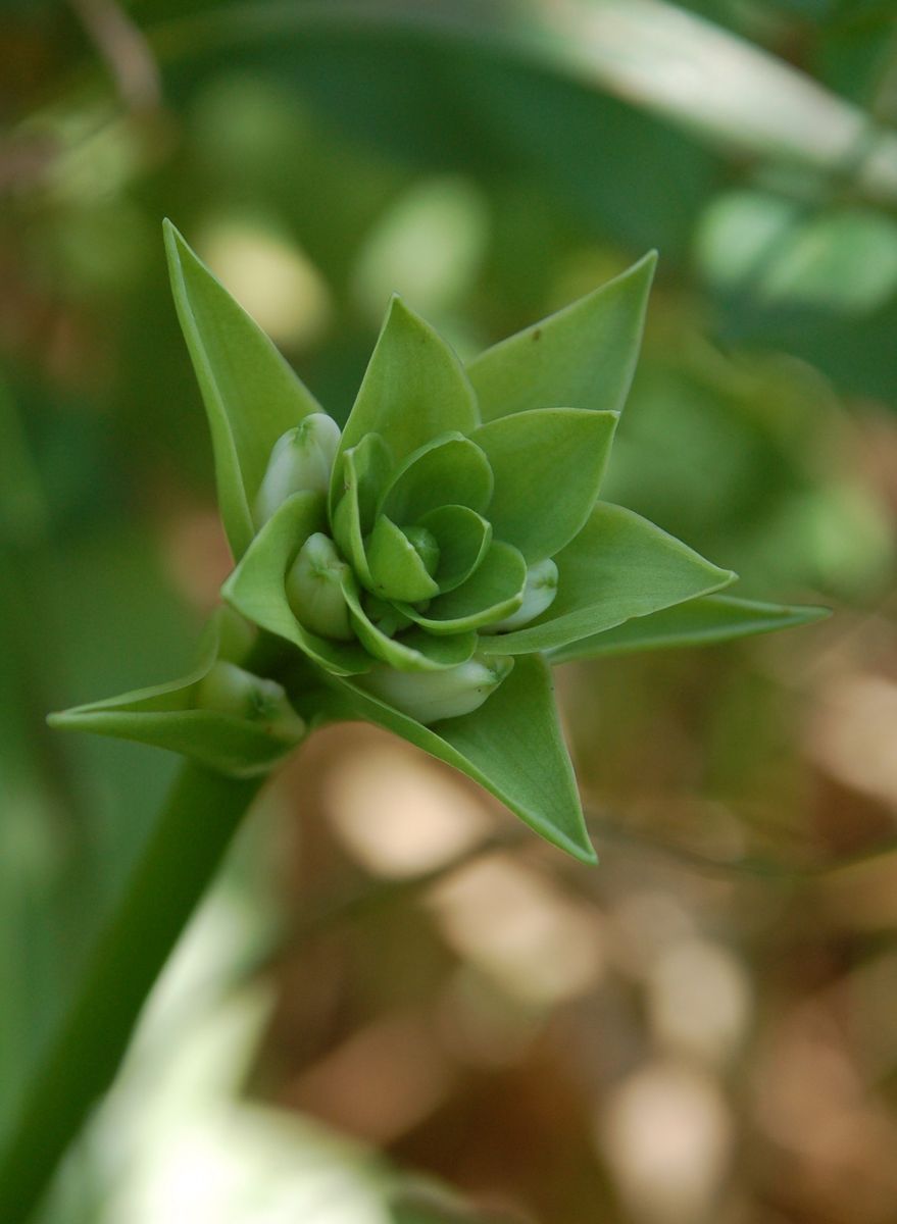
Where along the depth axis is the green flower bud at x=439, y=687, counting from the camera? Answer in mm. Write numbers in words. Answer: One hundred ninety-nine millimetres
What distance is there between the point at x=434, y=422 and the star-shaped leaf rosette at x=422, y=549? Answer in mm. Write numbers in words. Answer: Seventeen millimetres
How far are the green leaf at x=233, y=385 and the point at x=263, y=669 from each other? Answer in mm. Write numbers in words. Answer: Thirty-one millimetres
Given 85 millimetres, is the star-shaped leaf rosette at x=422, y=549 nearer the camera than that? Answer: No
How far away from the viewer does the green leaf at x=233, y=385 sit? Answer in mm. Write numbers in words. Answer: Two hundred eleven millimetres
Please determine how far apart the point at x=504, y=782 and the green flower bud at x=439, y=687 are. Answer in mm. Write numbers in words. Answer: Twelve millimetres
